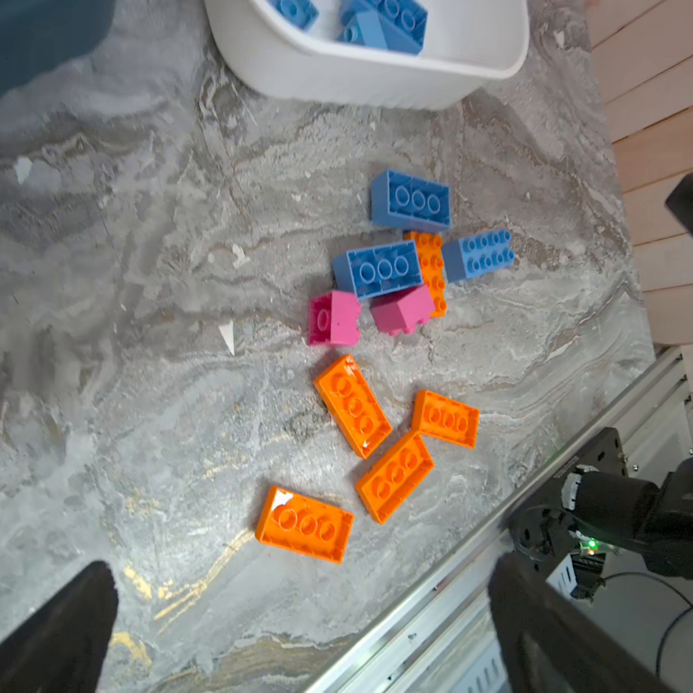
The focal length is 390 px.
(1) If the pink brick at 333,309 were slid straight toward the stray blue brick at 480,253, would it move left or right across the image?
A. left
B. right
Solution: B
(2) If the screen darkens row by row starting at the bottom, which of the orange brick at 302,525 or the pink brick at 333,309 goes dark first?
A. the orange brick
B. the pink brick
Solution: A
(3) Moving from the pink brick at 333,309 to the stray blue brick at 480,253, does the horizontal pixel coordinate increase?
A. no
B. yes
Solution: B
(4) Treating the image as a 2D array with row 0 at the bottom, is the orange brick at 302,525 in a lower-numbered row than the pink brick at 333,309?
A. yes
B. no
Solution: A
